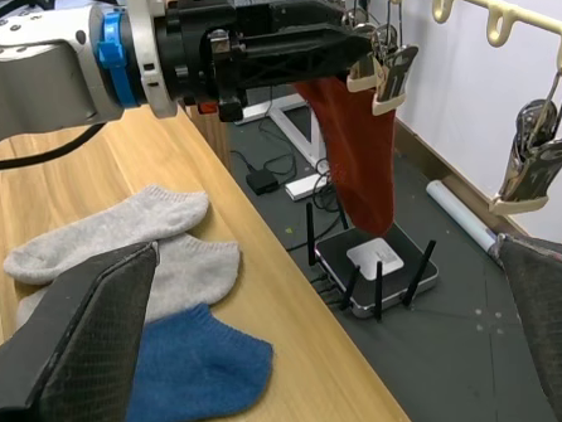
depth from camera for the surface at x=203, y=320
It's roughly 0.379 m from the lens.
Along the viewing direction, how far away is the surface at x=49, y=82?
0.237 m from the camera.
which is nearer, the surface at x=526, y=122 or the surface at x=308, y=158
Pretty sure it's the surface at x=526, y=122.
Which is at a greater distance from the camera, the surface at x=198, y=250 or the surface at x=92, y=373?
The surface at x=198, y=250, by depth.
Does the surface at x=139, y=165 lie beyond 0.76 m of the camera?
No.
